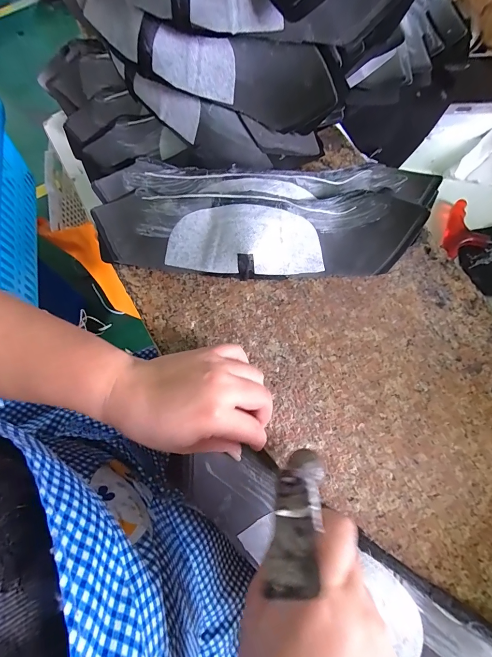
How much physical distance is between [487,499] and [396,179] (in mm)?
292

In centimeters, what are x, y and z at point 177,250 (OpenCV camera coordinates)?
(-6.5, -7.3, 30.4)

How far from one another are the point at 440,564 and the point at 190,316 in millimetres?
299

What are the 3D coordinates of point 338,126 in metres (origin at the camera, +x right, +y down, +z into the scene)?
(0.106, -0.232, 0.373)

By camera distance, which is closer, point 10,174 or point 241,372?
point 241,372

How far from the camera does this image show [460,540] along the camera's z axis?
26.5 centimetres

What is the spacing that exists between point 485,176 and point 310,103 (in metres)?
0.235

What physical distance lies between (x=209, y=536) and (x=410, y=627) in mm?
185

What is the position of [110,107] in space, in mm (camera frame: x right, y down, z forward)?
(-159, -259, 381)

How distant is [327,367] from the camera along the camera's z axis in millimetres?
304

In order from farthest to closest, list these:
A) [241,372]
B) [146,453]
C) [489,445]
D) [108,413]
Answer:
[146,453] > [489,445] > [241,372] > [108,413]

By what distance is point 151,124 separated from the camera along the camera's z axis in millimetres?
364

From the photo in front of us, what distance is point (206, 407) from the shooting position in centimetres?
21.7

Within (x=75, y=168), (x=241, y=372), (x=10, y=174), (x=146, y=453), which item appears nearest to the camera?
(x=241, y=372)

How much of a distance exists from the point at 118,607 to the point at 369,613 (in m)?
0.125

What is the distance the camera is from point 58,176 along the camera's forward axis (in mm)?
692

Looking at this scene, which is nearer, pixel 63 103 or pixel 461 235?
pixel 461 235

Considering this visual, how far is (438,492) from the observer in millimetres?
274

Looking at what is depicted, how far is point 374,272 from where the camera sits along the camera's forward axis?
1.040ft

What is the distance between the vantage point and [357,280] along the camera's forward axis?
1.061 feet

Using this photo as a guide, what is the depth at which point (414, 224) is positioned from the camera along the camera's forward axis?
292mm

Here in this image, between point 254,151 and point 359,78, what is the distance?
0.119m

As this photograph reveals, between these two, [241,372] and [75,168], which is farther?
[75,168]
